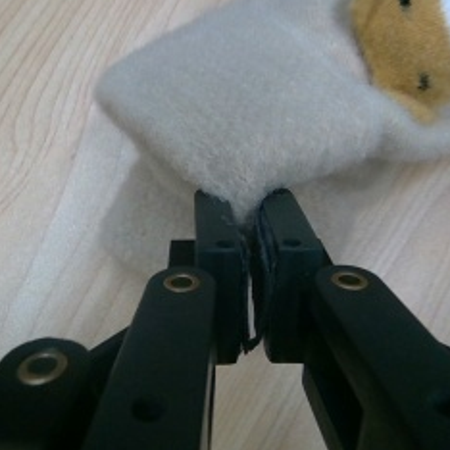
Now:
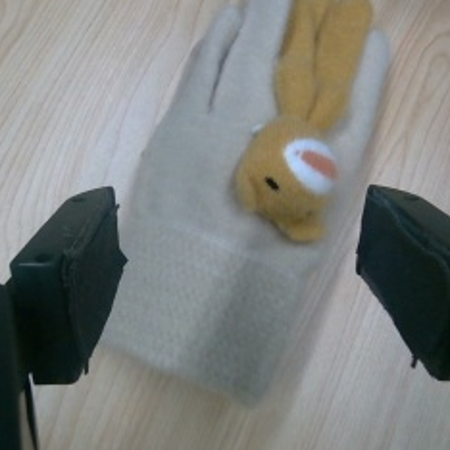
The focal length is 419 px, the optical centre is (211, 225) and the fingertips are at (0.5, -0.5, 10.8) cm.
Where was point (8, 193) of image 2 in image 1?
[22, 84]
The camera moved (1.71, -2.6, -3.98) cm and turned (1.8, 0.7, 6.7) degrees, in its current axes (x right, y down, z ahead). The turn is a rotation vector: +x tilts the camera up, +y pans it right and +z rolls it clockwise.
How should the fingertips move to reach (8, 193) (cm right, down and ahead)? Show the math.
Match in image 1: (22, 84)
Lens distortion: small
With the camera's turn undone = (22, 84) rotated by (-1.8, -0.7, -6.7) degrees = (3, 121)
Disparity in y = 121 - 193 = -72 px
Pixels from centre = 121 - 225 = -104 px
Depth = (focal length · move down - pixels from centre · move ahead) / disparity = (419 · (-2.6) - (-104) · (-3.98)) / (-72) = (-1089.4 - 413.92) / (-72) = -1503.32 / (-72) = 20.9 cm
Right of the camera = (x - centre x) · depth / focal length = (8 - 211) · 20.9 / 419 = -10.1 cm
Down from the camera = (y - centre y) · depth / focal length = (193 - 225) · 20.9 / 419 = -1.6 cm
Offset = (right, down, depth) - fingertips = (-10.1, -1.6, 20.9) - (0.5, -0.5, 10.8) = (-10.6, -1.1, 10.1) cm
Would the fingertips close on that exact spot? no
